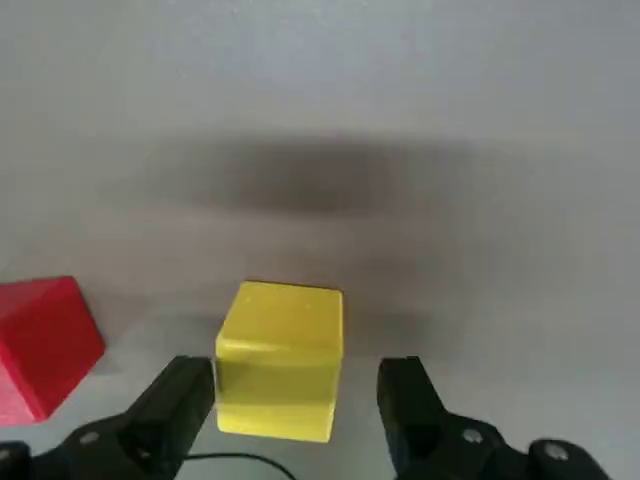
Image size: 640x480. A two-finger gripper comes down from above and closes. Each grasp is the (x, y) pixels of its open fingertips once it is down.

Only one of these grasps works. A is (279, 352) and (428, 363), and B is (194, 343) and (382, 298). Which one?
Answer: B

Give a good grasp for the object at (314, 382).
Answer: [[210, 341], [360, 354]]

